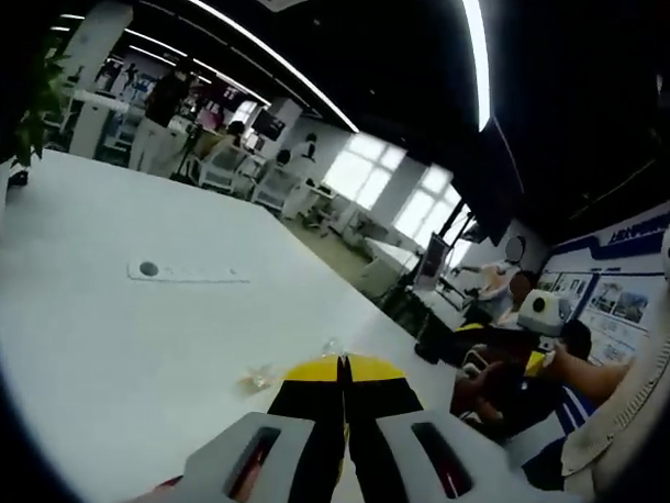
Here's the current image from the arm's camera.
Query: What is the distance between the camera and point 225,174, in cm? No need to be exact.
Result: Approximately 236 cm.
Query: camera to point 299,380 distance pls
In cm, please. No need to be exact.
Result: 8 cm, roughly.
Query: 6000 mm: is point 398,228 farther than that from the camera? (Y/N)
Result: N
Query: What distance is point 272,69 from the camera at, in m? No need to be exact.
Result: It's 4.08 m away.
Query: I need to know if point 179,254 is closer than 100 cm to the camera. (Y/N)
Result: Y
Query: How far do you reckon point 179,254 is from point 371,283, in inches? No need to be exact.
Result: Around 118 in.
